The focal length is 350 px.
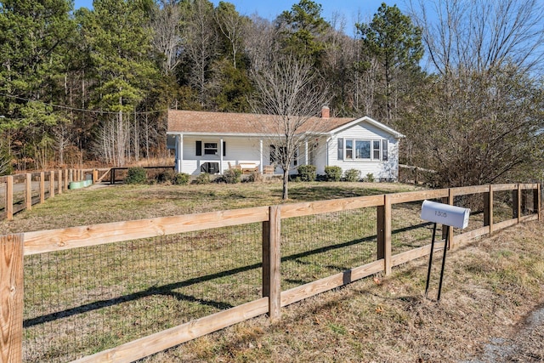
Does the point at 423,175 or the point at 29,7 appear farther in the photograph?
the point at 29,7

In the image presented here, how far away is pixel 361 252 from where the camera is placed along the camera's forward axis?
5.67m

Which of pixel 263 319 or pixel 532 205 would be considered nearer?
pixel 263 319

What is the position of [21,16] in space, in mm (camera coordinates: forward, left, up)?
(26328, 18948, 12482)

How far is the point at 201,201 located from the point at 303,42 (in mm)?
29013

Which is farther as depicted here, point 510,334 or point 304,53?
point 304,53

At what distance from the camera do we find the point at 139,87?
32.1m

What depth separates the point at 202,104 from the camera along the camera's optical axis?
3453cm

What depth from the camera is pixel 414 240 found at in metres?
6.46

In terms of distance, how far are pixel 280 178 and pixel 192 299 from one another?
1533cm

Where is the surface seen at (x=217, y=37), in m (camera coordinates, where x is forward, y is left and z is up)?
(38.66, 6.09, 15.96)

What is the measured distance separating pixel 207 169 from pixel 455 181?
536 inches

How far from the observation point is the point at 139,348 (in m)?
2.40

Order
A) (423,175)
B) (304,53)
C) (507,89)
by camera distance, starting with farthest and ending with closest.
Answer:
(304,53) > (423,175) > (507,89)

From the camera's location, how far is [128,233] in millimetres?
2451

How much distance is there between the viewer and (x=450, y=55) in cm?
1223

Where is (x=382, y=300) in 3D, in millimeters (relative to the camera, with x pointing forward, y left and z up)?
(3869, -1234, -1324)

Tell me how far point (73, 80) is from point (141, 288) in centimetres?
3538

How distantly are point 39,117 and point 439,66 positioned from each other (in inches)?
1103

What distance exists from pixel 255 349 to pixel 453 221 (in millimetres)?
2357

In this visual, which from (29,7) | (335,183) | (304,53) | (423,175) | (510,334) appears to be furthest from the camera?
(304,53)

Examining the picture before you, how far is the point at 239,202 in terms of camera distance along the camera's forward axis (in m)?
10.9

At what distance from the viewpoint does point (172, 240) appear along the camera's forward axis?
642 cm
